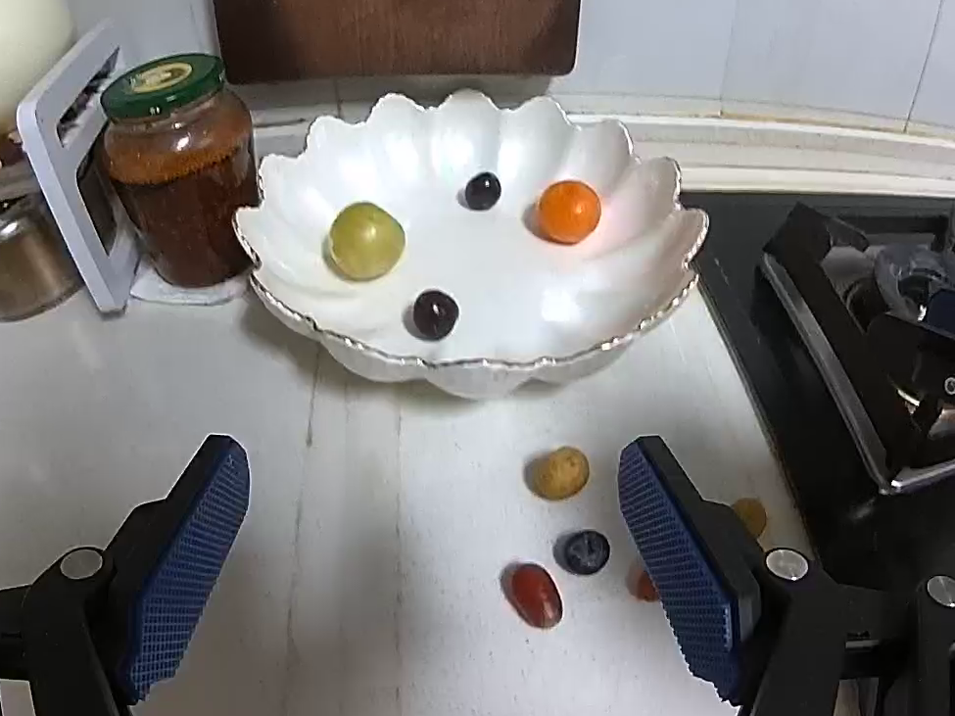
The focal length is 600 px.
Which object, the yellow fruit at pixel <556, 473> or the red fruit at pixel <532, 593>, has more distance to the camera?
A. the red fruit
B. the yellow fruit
B
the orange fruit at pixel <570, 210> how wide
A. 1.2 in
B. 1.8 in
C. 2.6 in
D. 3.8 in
B
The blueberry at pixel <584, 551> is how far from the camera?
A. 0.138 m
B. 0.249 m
B
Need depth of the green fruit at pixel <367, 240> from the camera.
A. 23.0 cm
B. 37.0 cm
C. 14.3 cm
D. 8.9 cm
B
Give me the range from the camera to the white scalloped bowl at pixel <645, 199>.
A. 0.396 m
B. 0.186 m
A
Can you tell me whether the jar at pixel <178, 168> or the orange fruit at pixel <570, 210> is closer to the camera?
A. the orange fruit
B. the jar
B
